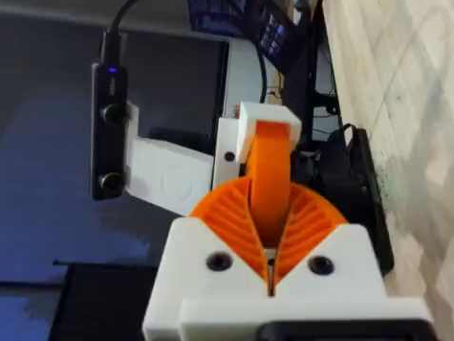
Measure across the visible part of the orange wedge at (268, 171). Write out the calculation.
True span ≈ 5.6 cm
Edges: (267, 247), (269, 121)
Apparent span = sqrt((269 - 267)^2 + (247 - 121)^2) = 126 px
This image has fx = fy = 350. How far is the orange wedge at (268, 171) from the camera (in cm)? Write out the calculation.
Depth = focal length * true span / apparent span = 350 * 5.6 / 126 = 15.6 cm
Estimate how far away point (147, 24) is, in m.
2.973
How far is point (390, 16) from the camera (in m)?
0.440
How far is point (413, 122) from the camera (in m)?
0.362
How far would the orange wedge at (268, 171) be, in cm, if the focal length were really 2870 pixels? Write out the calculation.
Depth = focal length * true span / apparent span = 2870 * 5.6 / 126 = 127.6 cm
